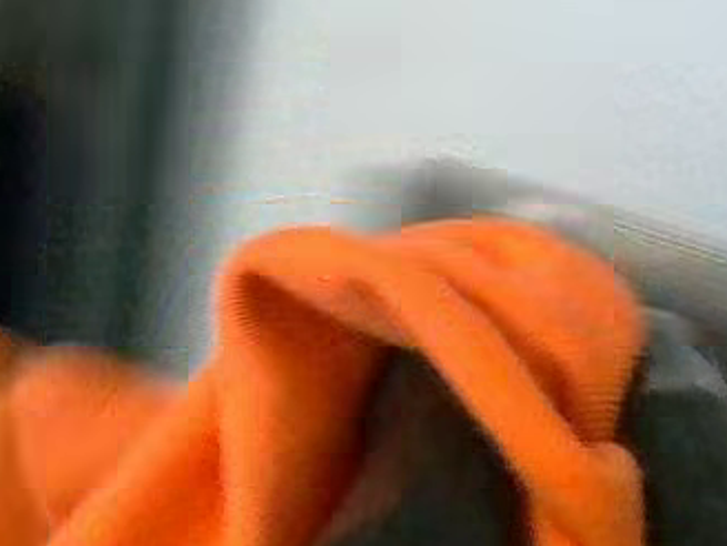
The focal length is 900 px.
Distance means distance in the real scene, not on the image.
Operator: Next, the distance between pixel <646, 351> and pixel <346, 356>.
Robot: 2.5 cm
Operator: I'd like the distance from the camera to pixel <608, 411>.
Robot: 6.7 cm
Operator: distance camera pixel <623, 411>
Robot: 6.8 cm
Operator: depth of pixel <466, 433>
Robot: 6.3 cm
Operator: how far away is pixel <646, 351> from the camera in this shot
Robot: 7.5 cm
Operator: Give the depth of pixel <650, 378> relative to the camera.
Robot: 7.0 cm
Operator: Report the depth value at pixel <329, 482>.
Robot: 7.3 cm
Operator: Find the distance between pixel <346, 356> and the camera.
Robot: 7.6 cm
